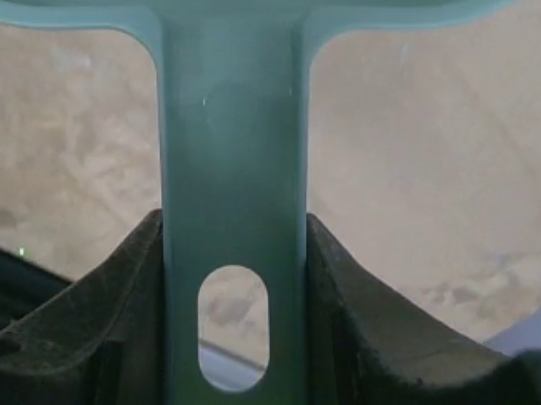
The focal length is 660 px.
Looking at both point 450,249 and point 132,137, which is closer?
point 132,137

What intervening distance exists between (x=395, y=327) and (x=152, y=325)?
32mm

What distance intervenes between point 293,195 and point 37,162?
0.156m

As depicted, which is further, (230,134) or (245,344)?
(245,344)

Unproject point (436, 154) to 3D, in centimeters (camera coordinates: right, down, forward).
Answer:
(7.1, -2.1, 28.3)

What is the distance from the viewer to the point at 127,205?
26.9cm

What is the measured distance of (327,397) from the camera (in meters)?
0.089

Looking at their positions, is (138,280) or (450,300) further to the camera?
(450,300)

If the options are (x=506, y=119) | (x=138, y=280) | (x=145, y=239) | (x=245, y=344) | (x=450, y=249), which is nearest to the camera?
(x=138, y=280)

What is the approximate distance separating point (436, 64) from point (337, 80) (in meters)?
0.039

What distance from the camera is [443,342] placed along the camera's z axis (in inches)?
3.13

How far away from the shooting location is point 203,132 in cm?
11.6

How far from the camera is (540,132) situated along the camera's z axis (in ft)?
0.938

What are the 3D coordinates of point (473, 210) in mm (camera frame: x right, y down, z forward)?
(96, 3, 315)

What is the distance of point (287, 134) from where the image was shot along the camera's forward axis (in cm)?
11.8

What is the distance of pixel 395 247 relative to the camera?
0.323 m

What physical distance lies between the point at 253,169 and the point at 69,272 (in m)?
0.197

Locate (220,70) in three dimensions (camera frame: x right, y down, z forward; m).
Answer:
(-0.009, -0.023, 0.115)

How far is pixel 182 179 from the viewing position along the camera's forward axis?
0.117 metres

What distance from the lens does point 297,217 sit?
0.394ft

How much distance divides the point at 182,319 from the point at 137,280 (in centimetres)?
2.1

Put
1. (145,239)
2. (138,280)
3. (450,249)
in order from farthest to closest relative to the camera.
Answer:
(450,249)
(145,239)
(138,280)

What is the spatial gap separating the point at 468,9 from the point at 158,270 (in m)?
0.072
